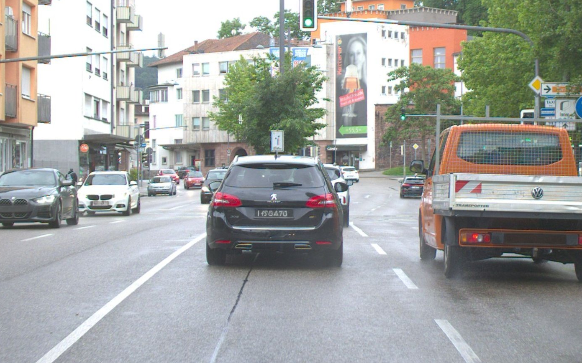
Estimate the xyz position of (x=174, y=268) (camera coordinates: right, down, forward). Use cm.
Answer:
(-139, 103, 1712)

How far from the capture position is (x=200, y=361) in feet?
32.1

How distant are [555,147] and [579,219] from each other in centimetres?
109

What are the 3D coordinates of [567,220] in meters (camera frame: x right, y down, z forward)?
(3.46, 0.48, 17.88)

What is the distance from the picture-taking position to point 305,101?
191 feet

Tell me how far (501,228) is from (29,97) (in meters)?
50.1

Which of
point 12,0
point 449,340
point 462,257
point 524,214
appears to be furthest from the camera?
point 12,0

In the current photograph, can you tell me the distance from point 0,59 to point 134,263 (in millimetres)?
35604

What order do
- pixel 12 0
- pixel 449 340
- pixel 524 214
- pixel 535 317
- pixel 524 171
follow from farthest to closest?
pixel 12 0
pixel 524 171
pixel 524 214
pixel 535 317
pixel 449 340

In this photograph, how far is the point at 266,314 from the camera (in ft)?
40.8

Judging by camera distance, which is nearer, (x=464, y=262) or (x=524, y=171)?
(x=464, y=262)

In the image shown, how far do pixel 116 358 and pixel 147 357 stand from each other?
0.75 feet

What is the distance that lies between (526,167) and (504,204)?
2366 millimetres

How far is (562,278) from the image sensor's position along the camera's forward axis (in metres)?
17.0

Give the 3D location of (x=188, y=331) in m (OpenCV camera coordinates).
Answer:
(-0.82, 1.19, 11.42)

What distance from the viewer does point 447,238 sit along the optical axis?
60.8 ft

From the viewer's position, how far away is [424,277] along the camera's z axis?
16513mm

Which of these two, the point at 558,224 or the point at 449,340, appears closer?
the point at 449,340

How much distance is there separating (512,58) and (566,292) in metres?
52.0

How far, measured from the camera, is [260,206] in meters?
17.1

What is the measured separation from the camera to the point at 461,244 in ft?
58.7

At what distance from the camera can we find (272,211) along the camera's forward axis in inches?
688

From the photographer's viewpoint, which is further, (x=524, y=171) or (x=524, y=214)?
(x=524, y=171)
